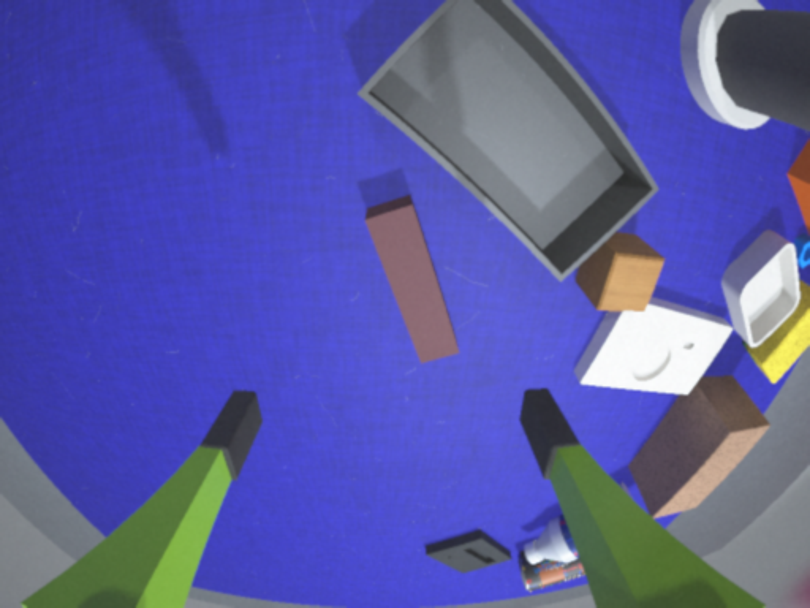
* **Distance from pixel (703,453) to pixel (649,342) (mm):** 138
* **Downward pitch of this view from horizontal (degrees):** 57
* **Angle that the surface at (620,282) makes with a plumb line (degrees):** 90
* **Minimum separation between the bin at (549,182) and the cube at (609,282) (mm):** 10
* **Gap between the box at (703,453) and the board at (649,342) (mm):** 7
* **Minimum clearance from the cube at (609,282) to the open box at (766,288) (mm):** 107
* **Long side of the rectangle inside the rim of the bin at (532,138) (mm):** 134
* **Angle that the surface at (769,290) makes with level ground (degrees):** 1
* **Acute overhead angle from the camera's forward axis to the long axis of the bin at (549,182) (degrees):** 45
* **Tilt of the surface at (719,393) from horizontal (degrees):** 90
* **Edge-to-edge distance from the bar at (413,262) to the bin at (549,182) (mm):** 26
